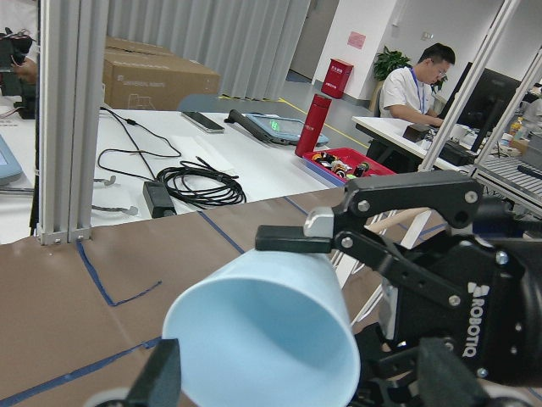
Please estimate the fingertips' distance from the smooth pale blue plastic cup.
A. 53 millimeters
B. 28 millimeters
A

